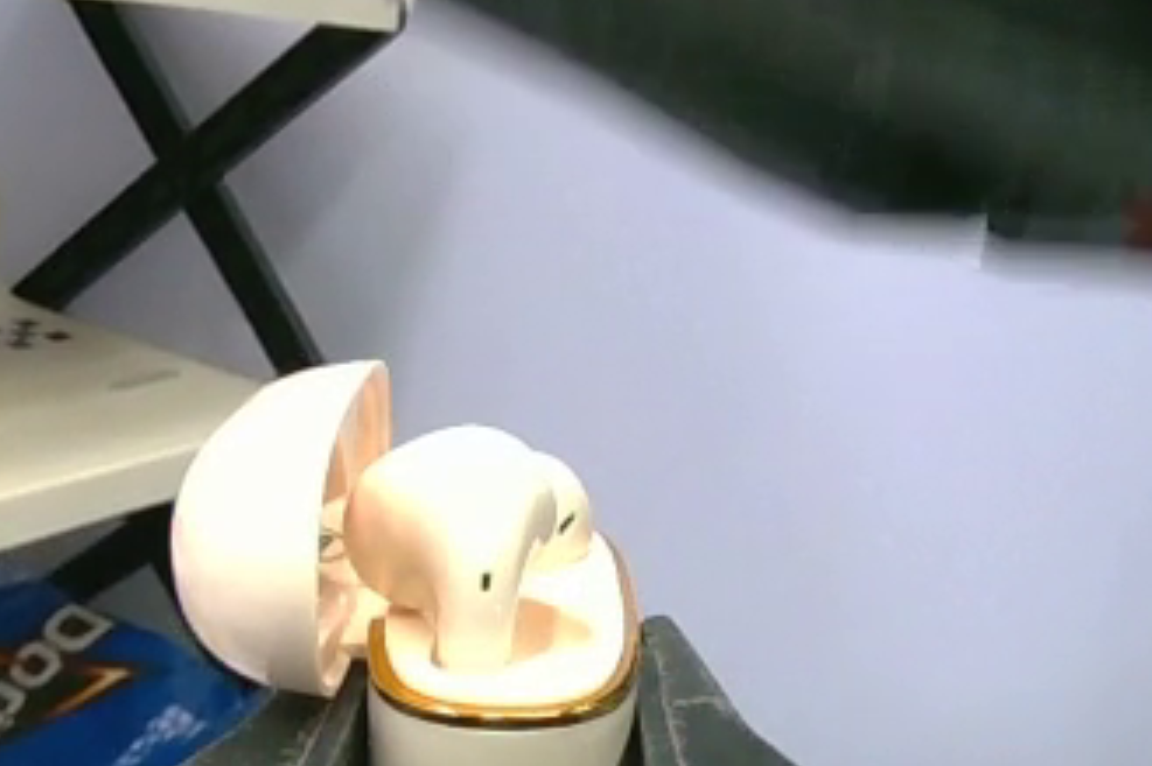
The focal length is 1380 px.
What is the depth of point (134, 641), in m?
0.690
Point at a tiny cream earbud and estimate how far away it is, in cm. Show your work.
Pixel: (446, 519)
Endpoints: (417, 612), (483, 428)
Apparent size = √((483 - 417)² + (612 - 428)²) = 195 px
Real size ≈ 1.7 cm
Distance from the camera = focal length × real size / apparent size = 1380 × 1.7 / 195 = 12.0 cm
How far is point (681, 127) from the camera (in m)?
0.180
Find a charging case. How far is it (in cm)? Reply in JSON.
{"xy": [502, 764], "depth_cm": 10.6}
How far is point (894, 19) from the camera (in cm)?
12.2
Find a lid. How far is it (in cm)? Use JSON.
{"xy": [267, 585], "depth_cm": 10.5}
